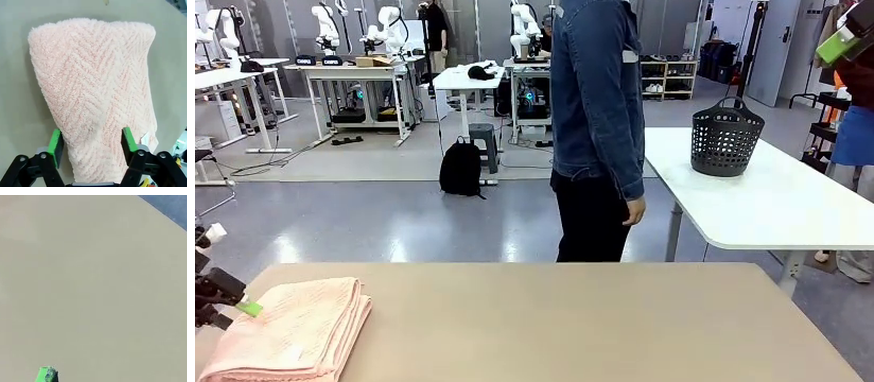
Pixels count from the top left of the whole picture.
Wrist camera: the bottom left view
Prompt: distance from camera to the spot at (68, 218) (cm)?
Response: 77.2 centimetres.

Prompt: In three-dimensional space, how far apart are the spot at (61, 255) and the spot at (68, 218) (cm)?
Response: 10.6 centimetres.

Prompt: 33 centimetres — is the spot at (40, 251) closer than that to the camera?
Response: No.

